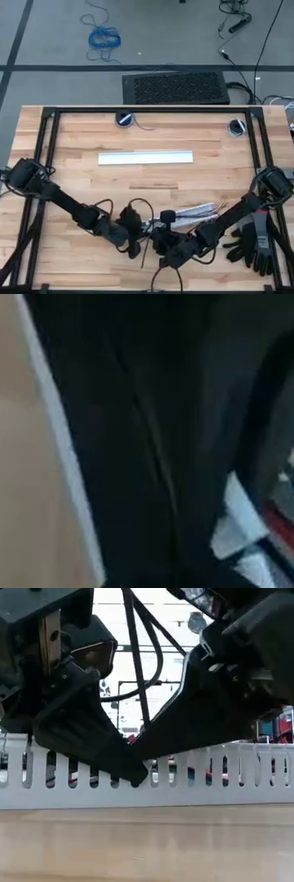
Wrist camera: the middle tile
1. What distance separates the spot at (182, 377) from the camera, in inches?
4.6 in
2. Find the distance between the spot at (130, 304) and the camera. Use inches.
4.6 in
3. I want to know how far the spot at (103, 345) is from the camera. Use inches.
4.6 in
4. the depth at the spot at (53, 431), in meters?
0.159 m
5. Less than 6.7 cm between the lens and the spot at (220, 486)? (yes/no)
no
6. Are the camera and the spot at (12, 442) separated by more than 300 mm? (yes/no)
no
